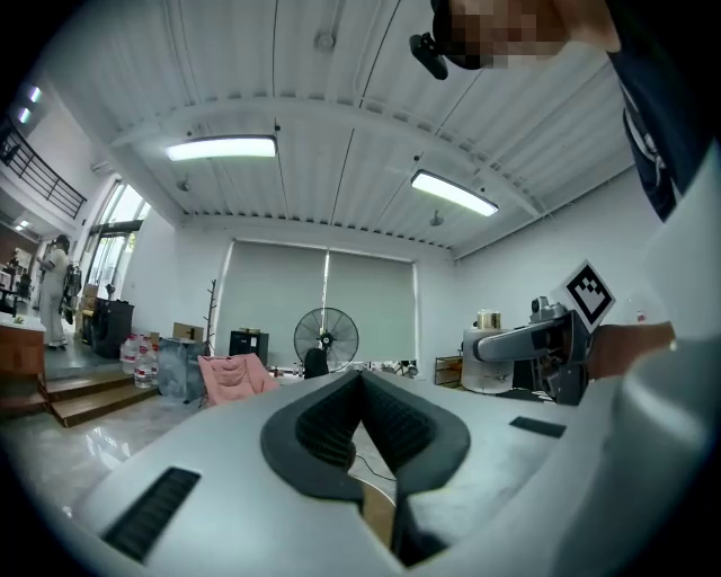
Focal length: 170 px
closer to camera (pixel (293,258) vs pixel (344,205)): pixel (344,205)
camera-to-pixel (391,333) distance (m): 3.05
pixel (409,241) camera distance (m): 3.31
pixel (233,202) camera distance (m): 2.18
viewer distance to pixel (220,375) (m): 1.10
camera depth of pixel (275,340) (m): 2.55
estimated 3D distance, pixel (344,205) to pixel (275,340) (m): 2.40
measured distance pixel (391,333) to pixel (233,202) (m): 3.51
